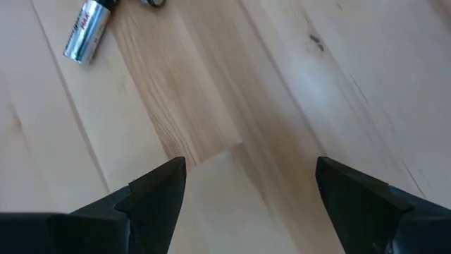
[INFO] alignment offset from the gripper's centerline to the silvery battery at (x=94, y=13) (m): 0.090 to the left; 0.073 up
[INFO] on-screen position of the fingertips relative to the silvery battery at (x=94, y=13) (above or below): below
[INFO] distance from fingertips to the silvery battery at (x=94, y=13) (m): 0.127
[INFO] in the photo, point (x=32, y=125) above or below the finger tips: above
